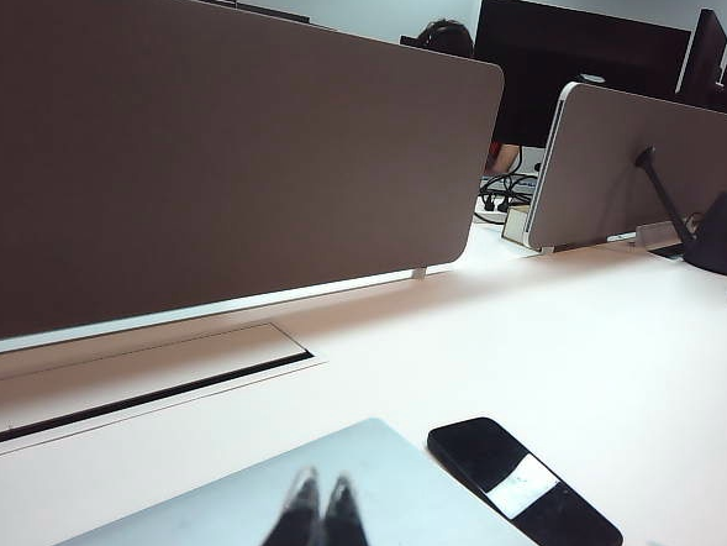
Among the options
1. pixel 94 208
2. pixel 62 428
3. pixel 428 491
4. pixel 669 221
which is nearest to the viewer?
pixel 428 491

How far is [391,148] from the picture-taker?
748 millimetres

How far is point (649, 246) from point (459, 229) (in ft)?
2.43

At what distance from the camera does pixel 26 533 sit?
1.206 ft

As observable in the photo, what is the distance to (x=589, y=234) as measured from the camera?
50.21 inches

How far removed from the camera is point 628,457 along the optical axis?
0.53 meters

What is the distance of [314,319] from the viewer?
0.73 m

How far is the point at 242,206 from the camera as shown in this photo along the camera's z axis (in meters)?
0.64

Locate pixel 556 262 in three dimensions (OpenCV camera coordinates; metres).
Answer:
(0.395, -0.022, 1.139)

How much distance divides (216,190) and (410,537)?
0.40m

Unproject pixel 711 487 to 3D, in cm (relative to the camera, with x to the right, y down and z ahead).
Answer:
(31.8, 19.6, 50.4)

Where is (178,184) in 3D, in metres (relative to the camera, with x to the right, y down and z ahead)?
(-0.190, -0.091, 0.583)

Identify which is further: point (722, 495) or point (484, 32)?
point (484, 32)

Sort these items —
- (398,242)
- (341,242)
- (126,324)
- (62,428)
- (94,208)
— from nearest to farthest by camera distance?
(62,428) < (94,208) < (126,324) < (341,242) < (398,242)

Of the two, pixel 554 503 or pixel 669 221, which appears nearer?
pixel 554 503

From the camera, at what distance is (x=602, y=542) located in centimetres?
41.5

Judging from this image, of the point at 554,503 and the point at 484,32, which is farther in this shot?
the point at 484,32

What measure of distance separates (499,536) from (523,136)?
139.8 cm

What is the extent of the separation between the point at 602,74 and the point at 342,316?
4.133 feet

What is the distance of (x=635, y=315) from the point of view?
2.969 feet

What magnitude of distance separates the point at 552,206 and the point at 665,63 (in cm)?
80.5

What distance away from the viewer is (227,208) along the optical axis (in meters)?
0.63

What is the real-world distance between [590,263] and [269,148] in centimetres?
80.0
